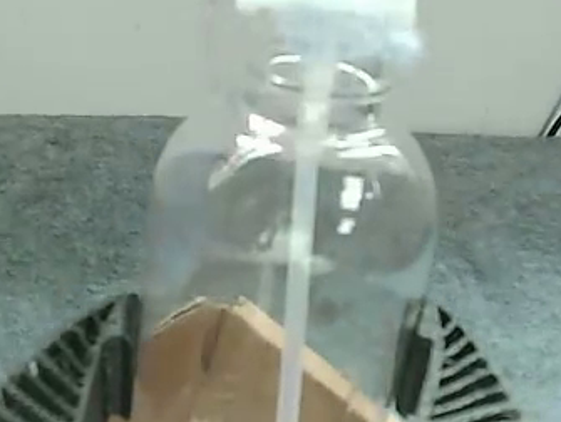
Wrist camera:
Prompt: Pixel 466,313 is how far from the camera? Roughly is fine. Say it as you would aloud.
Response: Two hundred seventy millimetres.

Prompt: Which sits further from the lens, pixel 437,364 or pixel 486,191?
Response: Pixel 486,191.

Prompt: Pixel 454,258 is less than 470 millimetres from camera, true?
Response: Yes.

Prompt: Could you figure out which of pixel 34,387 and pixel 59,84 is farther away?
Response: Pixel 59,84.

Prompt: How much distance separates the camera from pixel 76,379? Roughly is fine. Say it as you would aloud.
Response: One hundred two millimetres.

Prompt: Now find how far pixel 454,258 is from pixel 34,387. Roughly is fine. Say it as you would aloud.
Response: Two hundred twenty-four millimetres.

